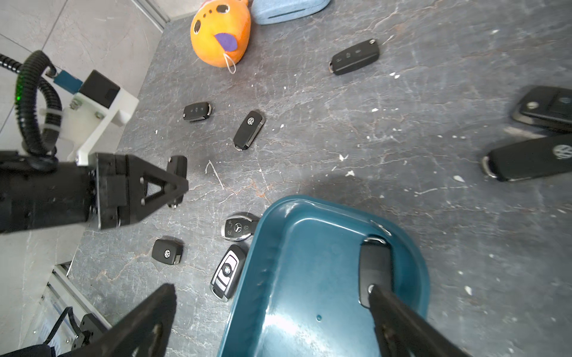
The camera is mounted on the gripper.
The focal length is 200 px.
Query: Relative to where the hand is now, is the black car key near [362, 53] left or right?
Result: right
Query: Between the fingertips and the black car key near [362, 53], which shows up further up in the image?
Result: the black car key near [362, 53]
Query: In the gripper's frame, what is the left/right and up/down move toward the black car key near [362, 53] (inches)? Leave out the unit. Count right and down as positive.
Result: [4.8, -4.3]
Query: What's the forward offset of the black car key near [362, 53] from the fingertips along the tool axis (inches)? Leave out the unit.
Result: 10.5
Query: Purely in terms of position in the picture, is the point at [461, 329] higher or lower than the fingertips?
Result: lower
